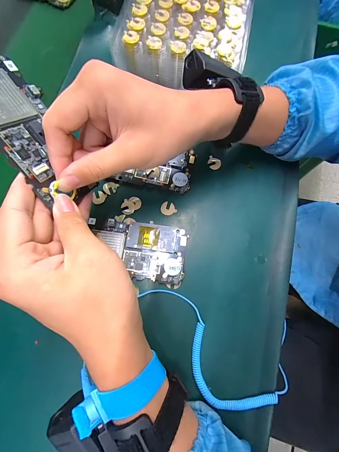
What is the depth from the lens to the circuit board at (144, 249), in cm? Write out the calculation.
Edges: (90, 226), (187, 241)
True span across the view ≈ 11.7 cm
Span in pixels = √((187 − 90)² + (241 − 226)²) = 98 px
Focal length ≈ 230 px
Distance from the camera = focal length × true span / span in pixels = 230 × 11.7 / 98 = 27.5 cm
